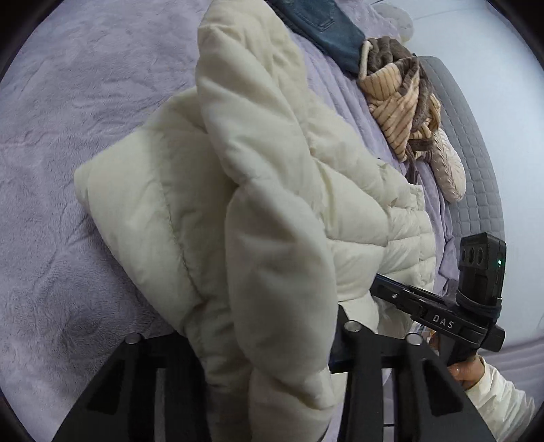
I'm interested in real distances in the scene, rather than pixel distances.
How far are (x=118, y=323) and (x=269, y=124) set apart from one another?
0.117 meters

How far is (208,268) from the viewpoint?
73mm

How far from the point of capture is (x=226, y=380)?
0.062 metres

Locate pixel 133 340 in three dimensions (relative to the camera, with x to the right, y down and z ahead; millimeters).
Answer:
(-56, 43, 61)

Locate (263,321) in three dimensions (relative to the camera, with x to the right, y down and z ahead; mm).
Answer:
(-3, 26, 57)

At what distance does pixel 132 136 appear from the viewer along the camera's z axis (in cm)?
7.0

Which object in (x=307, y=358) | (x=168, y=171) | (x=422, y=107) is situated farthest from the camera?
(x=422, y=107)

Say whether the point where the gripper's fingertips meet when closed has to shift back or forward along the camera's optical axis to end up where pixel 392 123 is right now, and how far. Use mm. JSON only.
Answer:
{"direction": "forward", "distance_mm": 283}

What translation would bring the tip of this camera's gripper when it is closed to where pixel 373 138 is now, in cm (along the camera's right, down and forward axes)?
(21.5, -23.3, 25.0)

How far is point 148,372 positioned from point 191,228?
5.9 centimetres

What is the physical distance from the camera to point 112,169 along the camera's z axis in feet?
0.204

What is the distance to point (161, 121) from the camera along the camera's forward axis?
7.7cm

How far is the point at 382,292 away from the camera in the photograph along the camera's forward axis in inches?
6.82

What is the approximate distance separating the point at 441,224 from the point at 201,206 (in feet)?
3.074

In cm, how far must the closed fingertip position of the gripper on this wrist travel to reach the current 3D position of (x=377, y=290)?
11.3

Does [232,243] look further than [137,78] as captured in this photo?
No

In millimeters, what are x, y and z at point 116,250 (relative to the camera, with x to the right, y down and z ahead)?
(-60, 7, 63)

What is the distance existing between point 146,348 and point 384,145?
555 millimetres

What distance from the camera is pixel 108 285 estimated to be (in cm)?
8.1

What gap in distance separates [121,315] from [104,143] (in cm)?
9.5

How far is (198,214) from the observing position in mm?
73

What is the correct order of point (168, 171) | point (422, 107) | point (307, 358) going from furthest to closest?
point (422, 107) > point (168, 171) > point (307, 358)

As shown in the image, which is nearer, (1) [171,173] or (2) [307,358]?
(2) [307,358]

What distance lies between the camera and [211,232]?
0.073 meters

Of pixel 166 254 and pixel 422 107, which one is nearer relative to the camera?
pixel 166 254

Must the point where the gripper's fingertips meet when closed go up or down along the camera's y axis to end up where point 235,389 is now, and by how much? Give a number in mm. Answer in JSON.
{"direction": "down", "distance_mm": 25}

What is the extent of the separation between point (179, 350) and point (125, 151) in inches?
3.22
